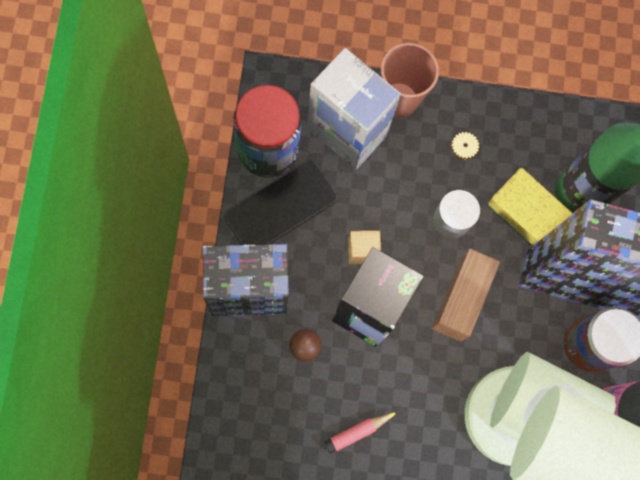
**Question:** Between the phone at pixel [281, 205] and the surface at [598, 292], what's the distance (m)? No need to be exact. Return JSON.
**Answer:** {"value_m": 0.4}

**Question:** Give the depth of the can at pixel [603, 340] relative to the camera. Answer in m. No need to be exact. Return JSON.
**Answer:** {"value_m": 1.2}

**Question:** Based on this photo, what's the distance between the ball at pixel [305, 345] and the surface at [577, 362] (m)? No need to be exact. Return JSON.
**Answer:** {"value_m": 0.4}

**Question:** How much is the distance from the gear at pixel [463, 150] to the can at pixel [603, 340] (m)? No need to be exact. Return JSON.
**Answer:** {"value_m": 0.3}

